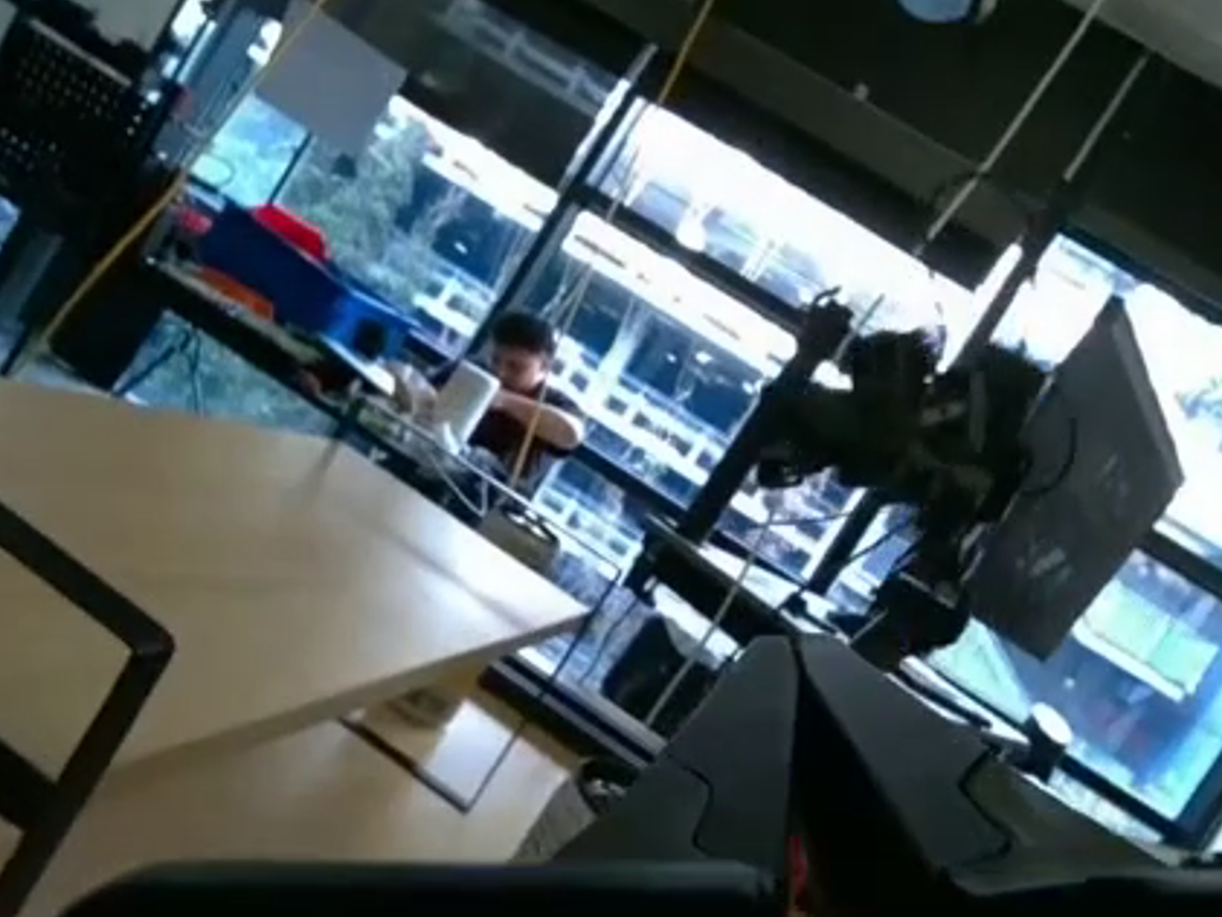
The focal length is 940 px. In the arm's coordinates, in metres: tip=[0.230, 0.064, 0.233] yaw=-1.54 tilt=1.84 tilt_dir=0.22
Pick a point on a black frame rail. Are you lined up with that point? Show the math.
Black frame rail: at (36, 799)
Spot straight below the gripper: below the image
Offset right in the image: about -0.092 m
Offset up in the image: about 0.065 m
Image right, in the arm's axes = (cos(yaw), sin(yaw)) = (cos(-1.54), sin(-1.54)) = (0.031, -1.000)
Image up, in the arm's axes = (-sin(yaw), cos(yaw)) = (1.000, 0.031)
Move = offset right * image right + offset up * image up = -0.092 * (0.031, -1.000) + 0.065 * (1.000, 0.031) = (0.062, 0.094) m
New position = tip + move = (0.230, 0.064) + (0.062, 0.094) = (0.292, 0.158) m
Distance to move = sqrt(0.062^2 + 0.094^2) = 0.113 m
Lined up (within 0.02 m)? 0.113 >= 0.02, so no
